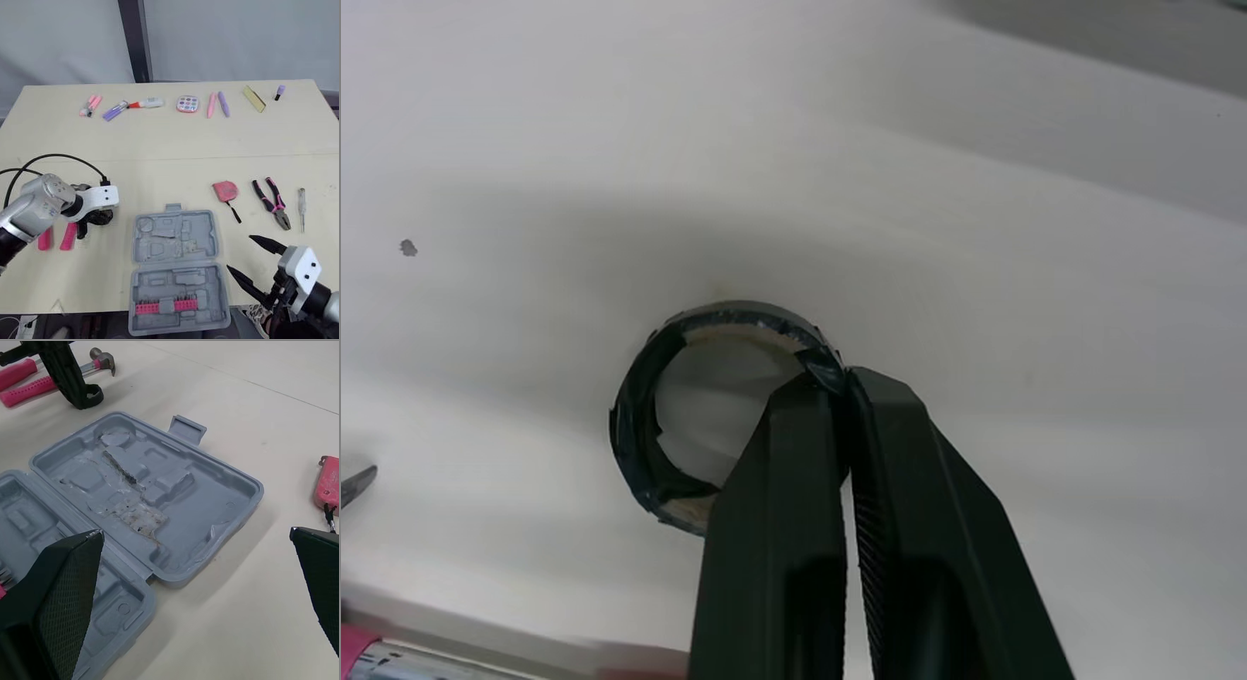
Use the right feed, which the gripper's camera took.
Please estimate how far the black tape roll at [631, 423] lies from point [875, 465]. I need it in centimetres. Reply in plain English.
Measured in 3D, the distance from the black tape roll at [631, 423] to point [875, 465] is 4.8 centimetres.
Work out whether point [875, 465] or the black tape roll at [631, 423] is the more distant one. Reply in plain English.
Of the pair point [875, 465] and the black tape roll at [631, 423], the one farther out is the black tape roll at [631, 423].
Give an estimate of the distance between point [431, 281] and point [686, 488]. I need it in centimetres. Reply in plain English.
The distance from point [431, 281] to point [686, 488] is 6.4 centimetres.
